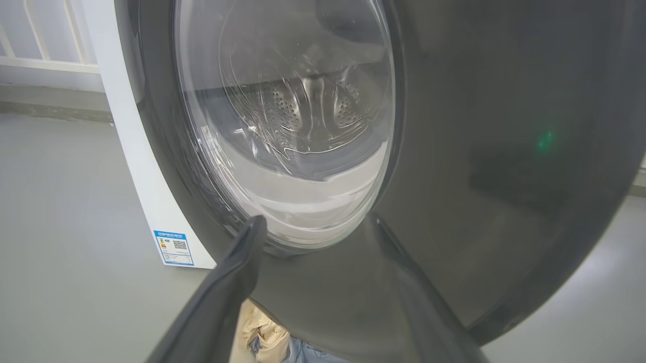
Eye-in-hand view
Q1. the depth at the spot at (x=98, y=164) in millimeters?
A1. 849

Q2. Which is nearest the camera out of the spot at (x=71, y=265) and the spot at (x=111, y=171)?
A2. spot at (x=71, y=265)

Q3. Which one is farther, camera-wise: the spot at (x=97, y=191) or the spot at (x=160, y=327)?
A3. spot at (x=97, y=191)

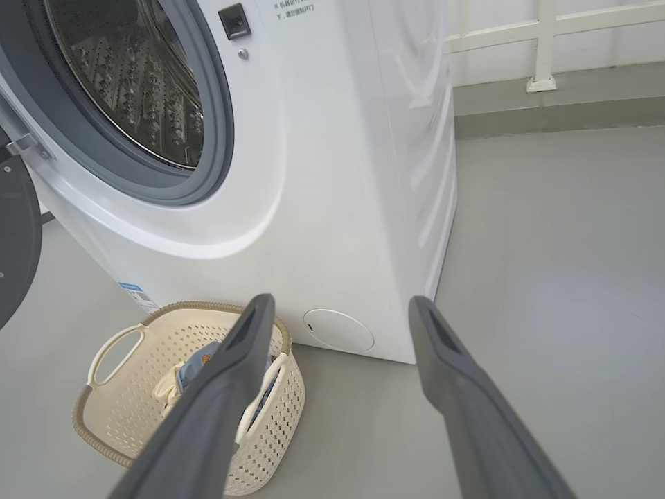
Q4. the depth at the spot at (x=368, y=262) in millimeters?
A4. 352

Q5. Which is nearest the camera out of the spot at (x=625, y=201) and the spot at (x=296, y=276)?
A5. spot at (x=296, y=276)

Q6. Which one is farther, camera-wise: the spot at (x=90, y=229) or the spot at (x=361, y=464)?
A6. spot at (x=90, y=229)

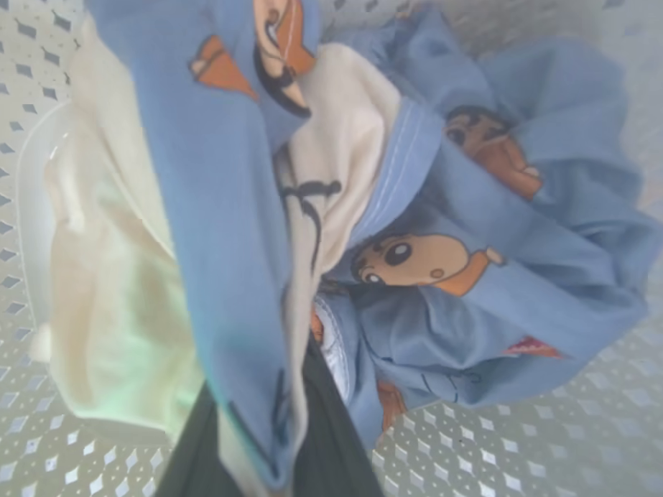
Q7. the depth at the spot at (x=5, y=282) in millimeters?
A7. 124

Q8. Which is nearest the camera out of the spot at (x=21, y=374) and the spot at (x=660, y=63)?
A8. spot at (x=660, y=63)

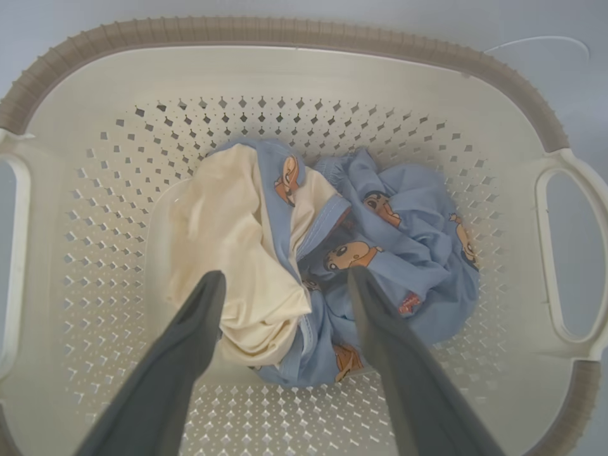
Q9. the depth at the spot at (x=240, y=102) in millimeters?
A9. 187

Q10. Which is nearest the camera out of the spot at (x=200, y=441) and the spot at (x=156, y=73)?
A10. spot at (x=156, y=73)

